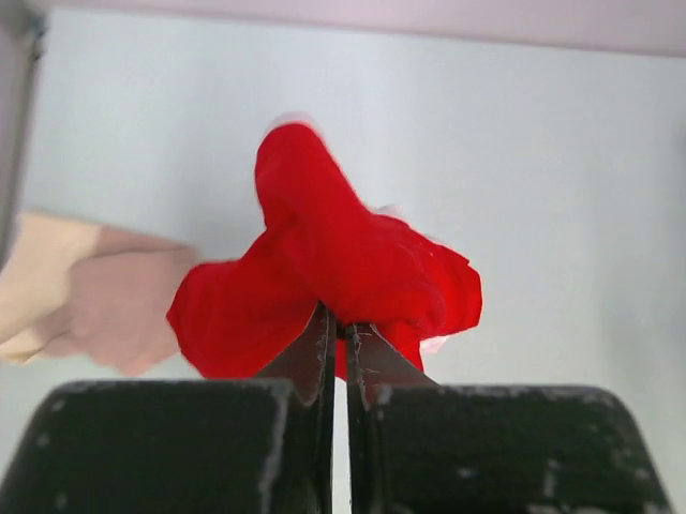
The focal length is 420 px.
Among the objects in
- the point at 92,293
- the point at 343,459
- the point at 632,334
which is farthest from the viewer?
the point at 632,334

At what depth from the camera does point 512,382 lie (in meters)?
0.453

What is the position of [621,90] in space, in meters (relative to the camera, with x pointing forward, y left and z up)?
(0.568, -0.376, 0.233)

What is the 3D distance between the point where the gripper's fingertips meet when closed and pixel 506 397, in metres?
0.116

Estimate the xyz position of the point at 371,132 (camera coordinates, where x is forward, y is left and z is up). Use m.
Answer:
(0.494, -0.029, 0.152)

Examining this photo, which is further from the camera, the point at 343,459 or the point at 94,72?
the point at 94,72

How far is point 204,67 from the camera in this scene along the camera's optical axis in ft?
1.575

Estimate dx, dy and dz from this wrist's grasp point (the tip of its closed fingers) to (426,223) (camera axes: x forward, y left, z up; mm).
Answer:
(329, -92, 60)

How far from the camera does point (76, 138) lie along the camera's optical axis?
0.439 meters

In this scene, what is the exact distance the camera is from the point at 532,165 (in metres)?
0.519

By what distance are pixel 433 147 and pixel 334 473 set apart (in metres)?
0.376

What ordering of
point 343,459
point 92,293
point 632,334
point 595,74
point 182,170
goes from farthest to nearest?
point 595,74 → point 632,334 → point 182,170 → point 92,293 → point 343,459

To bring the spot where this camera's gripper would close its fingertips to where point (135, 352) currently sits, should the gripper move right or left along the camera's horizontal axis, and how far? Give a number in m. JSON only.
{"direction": "left", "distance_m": 0.198}

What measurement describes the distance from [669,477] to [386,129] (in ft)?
1.648

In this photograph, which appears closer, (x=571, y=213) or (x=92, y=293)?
(x=92, y=293)

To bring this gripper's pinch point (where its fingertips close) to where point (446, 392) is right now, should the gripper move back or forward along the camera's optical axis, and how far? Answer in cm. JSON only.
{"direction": "back", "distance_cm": 11.5}

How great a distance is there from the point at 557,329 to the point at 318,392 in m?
0.475

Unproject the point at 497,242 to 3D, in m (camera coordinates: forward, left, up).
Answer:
(0.488, -0.176, 0.021)

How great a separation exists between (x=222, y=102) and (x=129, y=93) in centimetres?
10.0

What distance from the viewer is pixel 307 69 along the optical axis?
1.643 ft

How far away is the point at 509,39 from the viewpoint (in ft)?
1.745

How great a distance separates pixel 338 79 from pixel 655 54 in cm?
44.9

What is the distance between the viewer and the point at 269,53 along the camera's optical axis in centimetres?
49.7

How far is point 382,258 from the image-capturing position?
0.441 feet

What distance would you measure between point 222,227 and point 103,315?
14.1cm

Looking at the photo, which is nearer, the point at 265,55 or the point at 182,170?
the point at 182,170

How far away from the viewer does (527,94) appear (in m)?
0.542
